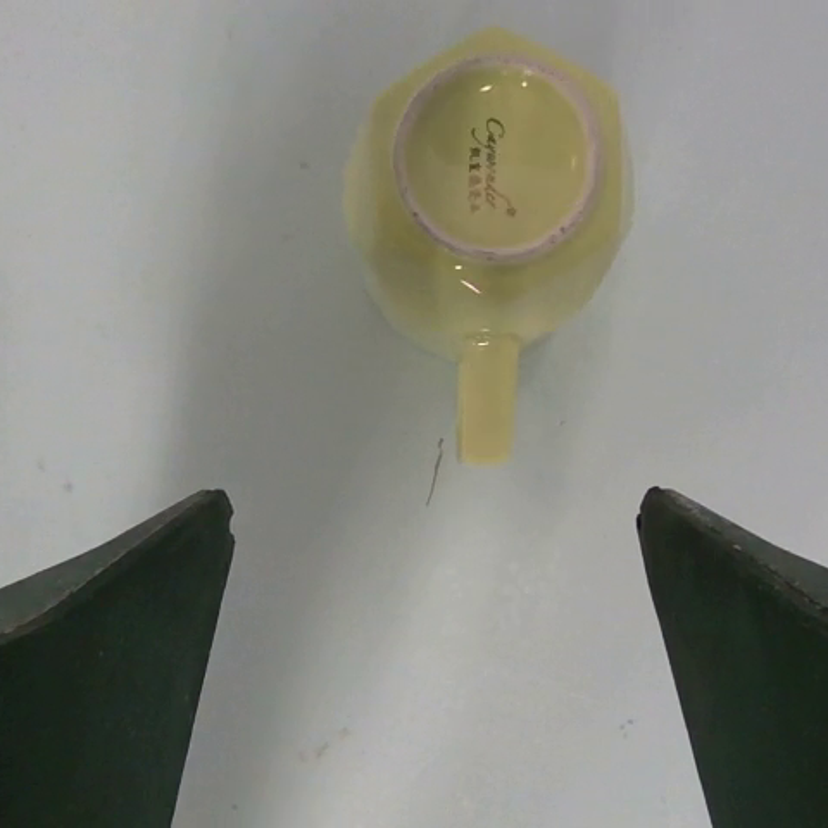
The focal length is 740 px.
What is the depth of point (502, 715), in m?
0.284
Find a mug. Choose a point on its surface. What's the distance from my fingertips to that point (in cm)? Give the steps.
Where the fingertips would meet: at (434, 502), depth ≈ 14.9 cm
Mug: at (489, 194), depth ≈ 16.8 cm
Forward = object depth - fingertip depth = 16.8 - 14.9 = 1.9 cm
Right of the fingertips ≈ 1.2 cm
Down from the fingertips ≈ -6.8 cm
Distance = sqrt(forward^2 + right^2 + down^2) = sqrt(1.9^2 + 1.2^2 + (-6.8)^2) = 7.2 cm
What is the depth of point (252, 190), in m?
0.276
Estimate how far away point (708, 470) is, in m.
0.281
